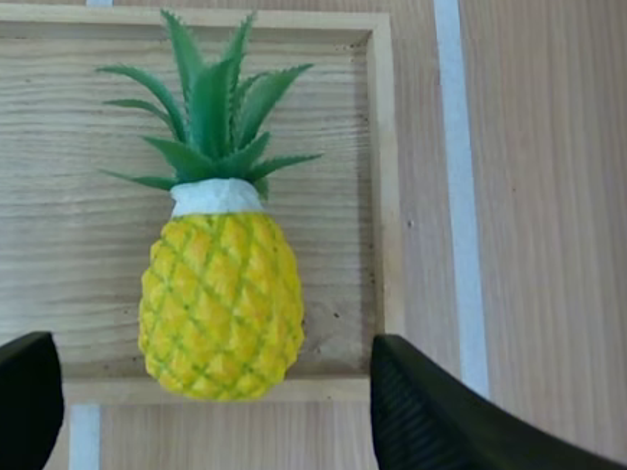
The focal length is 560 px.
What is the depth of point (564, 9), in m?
0.270
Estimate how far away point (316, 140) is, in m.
0.244
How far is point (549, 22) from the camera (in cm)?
26.8
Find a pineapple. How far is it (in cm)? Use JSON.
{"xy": [222, 304], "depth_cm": 17.4}
